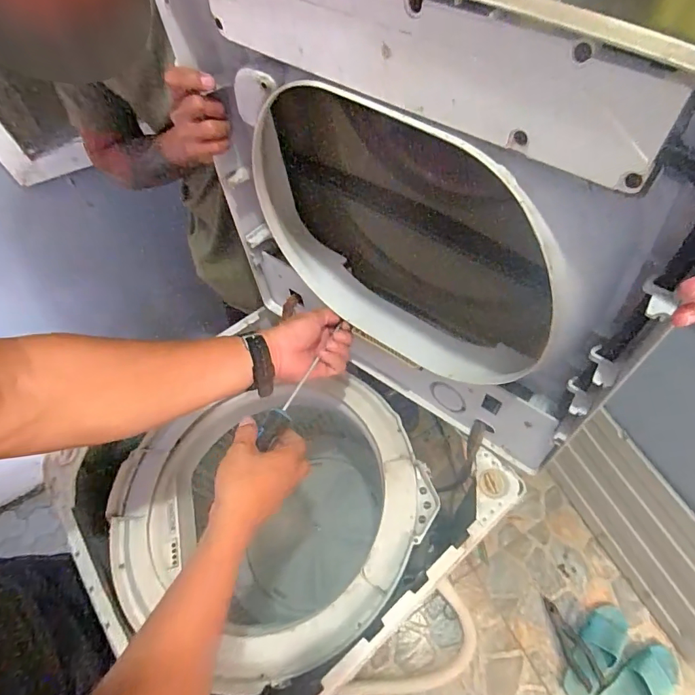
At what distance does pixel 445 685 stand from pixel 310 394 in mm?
888

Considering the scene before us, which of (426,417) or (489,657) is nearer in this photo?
(489,657)

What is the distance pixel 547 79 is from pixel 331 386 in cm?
56.6

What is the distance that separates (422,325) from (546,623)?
102.6 centimetres

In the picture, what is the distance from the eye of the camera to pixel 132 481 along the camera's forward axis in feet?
2.33

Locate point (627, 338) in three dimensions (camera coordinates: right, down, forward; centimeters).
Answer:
(24.7, -0.8, 36.0)

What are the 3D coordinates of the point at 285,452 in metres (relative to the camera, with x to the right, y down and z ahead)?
(-0.067, 0.117, 0.514)

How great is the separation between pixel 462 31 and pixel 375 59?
0.07 metres

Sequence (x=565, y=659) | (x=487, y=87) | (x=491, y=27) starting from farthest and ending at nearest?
(x=565, y=659), (x=487, y=87), (x=491, y=27)

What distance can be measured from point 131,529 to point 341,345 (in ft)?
1.33

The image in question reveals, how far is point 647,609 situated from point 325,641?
3.385 feet

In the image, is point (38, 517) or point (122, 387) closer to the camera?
point (122, 387)

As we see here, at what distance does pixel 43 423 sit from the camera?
385mm

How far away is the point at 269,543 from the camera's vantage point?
102.2cm

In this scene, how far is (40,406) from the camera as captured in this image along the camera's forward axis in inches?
15.14

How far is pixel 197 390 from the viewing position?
18.86 inches

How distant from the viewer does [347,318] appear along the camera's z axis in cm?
60.8

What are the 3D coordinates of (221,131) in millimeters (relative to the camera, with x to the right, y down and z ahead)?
(-133, -236, 489)

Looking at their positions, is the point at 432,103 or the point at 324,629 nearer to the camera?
the point at 432,103

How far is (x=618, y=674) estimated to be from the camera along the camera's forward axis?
1035 millimetres

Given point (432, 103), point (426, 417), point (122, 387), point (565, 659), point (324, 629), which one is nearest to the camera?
point (432, 103)

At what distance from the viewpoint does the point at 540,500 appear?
125.7cm

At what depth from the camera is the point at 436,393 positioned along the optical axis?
1.965 ft
